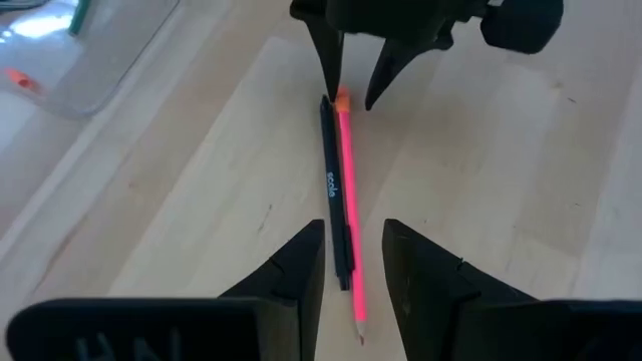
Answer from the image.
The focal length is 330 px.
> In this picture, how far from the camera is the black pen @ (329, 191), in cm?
about 23.3 cm
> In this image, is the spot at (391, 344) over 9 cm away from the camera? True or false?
true
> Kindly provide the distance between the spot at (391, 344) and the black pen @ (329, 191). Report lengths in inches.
about 4.3 in
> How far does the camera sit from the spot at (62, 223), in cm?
about 23.7 cm
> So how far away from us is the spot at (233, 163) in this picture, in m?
about 0.246 m
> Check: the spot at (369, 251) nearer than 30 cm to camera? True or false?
true
